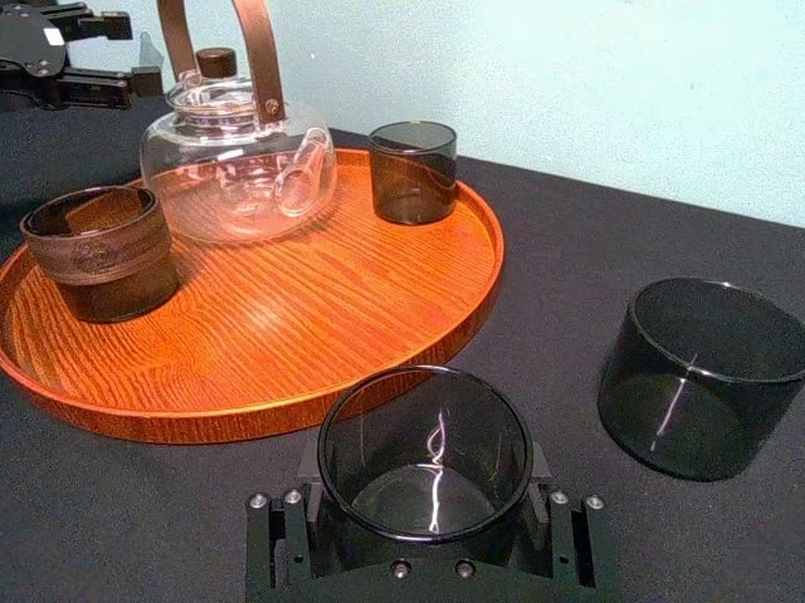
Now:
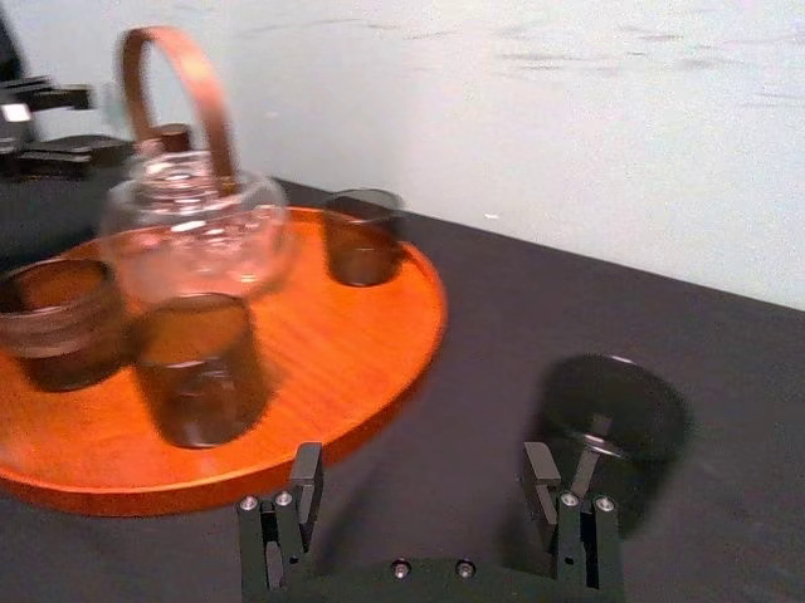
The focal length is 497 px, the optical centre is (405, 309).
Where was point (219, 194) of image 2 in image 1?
[262, 120]
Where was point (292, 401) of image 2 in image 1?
[341, 334]
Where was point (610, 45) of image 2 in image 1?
out of view
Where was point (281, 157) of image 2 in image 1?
[321, 101]
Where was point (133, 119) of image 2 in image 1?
[173, 48]
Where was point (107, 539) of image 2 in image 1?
[157, 464]
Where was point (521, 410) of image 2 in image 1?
[590, 347]
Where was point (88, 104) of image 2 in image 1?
[125, 34]
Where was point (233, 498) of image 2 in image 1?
[281, 428]
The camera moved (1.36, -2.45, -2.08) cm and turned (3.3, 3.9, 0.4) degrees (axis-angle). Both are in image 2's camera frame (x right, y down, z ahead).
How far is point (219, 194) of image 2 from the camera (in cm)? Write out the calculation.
Same point in image 1: (262, 120)
Lens distortion: small
With the camera's turn undone = (262, 120) rotated by (-3.3, -3.9, -0.4) degrees = (227, 149)
Disparity in y = 149 - 194 = -45 px
Pixels from centre = 149 - 309 = -160 px
Depth = (focal length * move down - pixels from centre * move ahead) / disparity = (497 * (-2.45) - (-160) * (-2.08)) / (-45) = (-1217.65 - 332.8) / (-45) = -1550.45 / (-45) = 34.5 cm
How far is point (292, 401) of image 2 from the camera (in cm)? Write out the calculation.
Same point in image 1: (341, 334)
Lens distortion: small
With the camera's turn undone = (341, 334) rotated by (-3.3, -3.9, -0.4) degrees = (306, 364)
Disparity in y = 364 - 401 = -37 px
Pixels from centre = 364 - 309 = 55 px
Depth = (focal length * move down - pixels from centre * move ahead) / disparity = (497 * (-2.45) - 55 * (-2.08)) / (-37) = (-1217.65 - (-114.4)) / (-37) = -1103.25 / (-37) = 29.8 cm
